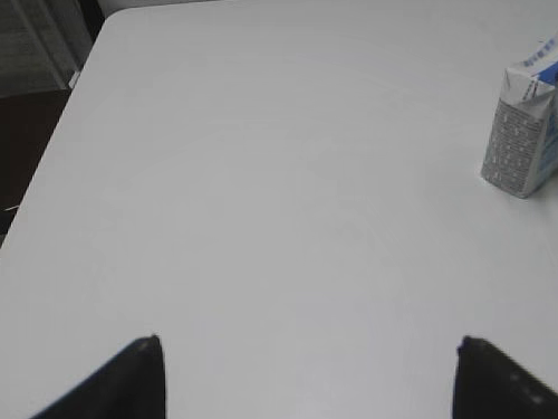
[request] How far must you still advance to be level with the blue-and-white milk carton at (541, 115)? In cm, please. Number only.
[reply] 26.0
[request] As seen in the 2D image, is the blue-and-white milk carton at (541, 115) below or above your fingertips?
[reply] above
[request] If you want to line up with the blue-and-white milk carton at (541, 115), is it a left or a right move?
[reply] right
